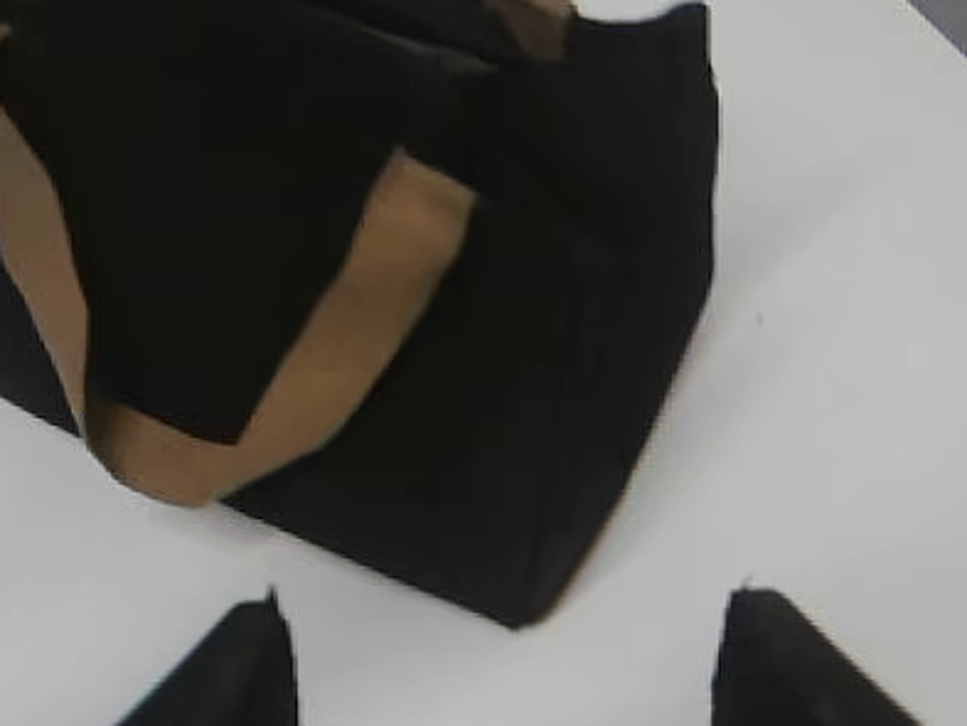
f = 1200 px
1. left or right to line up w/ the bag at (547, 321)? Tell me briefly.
Right for the bag at (547, 321).
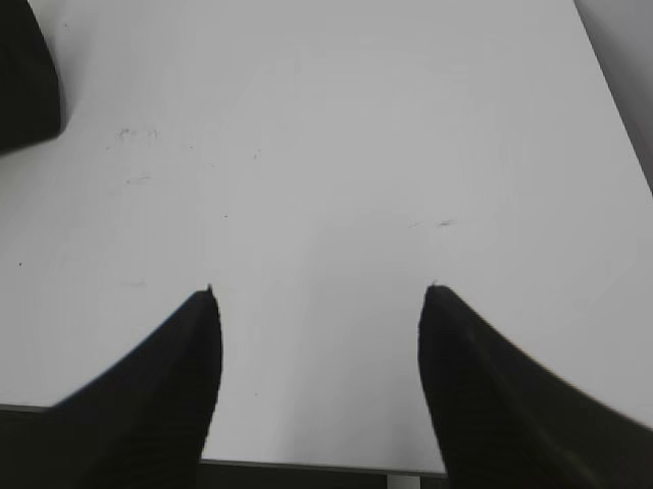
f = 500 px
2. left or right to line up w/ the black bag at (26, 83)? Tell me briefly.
Left for the black bag at (26, 83).
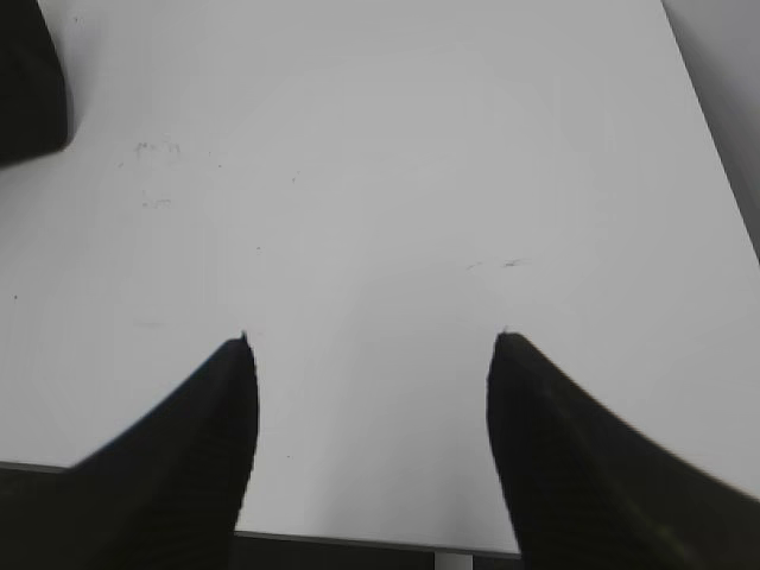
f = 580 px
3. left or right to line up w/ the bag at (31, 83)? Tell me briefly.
Left for the bag at (31, 83).
